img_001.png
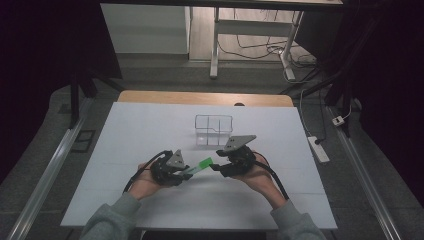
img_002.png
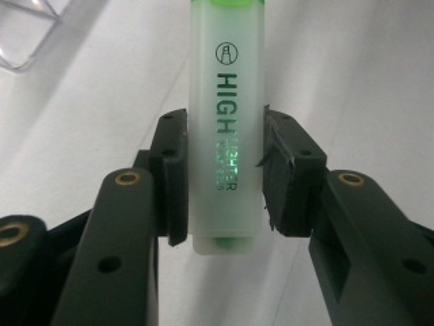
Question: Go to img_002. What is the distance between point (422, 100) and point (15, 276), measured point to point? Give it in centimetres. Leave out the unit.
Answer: 18.5

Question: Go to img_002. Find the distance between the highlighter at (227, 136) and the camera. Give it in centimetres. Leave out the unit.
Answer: 8.3

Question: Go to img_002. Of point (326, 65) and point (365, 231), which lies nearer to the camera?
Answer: point (365, 231)

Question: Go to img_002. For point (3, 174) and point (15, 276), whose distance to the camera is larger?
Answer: point (3, 174)

